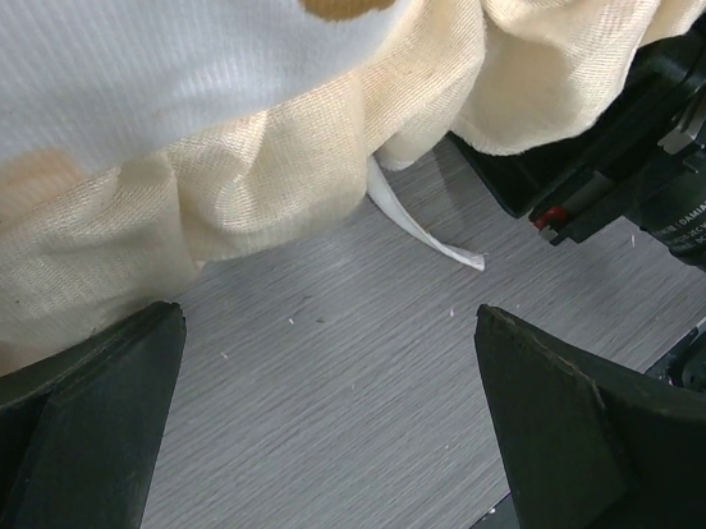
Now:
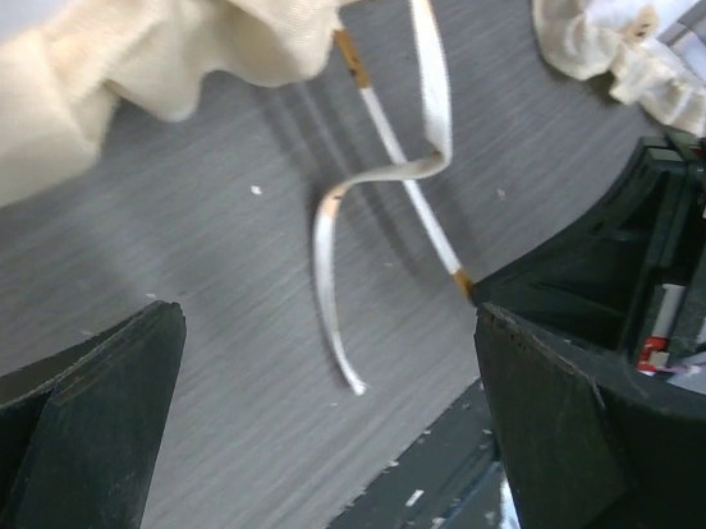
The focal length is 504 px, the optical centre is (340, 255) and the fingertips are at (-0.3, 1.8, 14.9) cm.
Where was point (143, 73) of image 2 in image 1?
[426, 119]
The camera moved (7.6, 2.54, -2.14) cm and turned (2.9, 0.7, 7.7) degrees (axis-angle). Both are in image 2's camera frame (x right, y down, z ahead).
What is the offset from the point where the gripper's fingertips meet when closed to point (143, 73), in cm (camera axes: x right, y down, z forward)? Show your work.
Match in image 1: (426, 119)
Lens distortion: small
With the camera's turn undone = (426, 119) rotated by (-2.9, -0.7, -7.7) degrees = (402, 136)
Disparity in x = 402 - 143 = 259 px
Pixels from centre = 402 - 340 = 62 px
Depth = (focal length * move right - pixels from centre * move ahead) / disparity = (504 * 7.6 - 62 * (-2.14)) / 259 = (3830.4 - (-132.68)) / 259 = 3963.08 / 259 = 15.3 cm
Right of the camera = (x - centre x) * depth / focal length = (143 - 340) * 15.3 / 504 = -6.0 cm
Down from the camera = (y - centre y) * depth / focal length = (73 - 255) * 15.3 / 504 = -5.5 cm
From the fingertips = (right, down, depth) - fingertips = (-6.0, -5.5, 15.3) - (-0.3, 1.8, 14.9) = (-5.7, -7.3, 0.4) cm
Between the fingers? no
